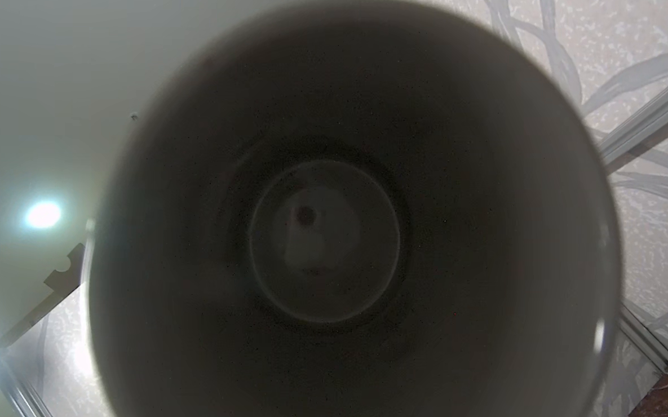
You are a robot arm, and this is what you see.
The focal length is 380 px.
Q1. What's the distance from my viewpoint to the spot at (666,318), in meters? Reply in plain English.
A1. The camera sees the spot at (666,318) at a depth of 0.670 m.

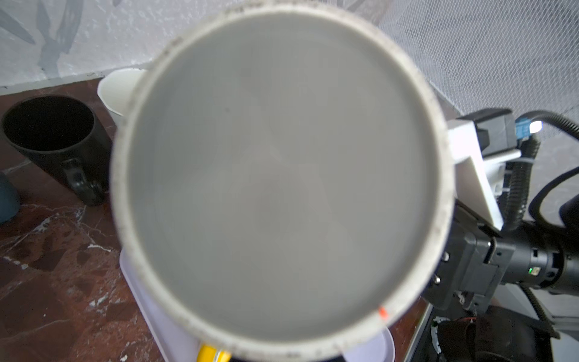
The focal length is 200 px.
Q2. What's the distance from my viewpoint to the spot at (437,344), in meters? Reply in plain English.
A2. The camera sees the spot at (437,344) at a depth of 0.359 m.

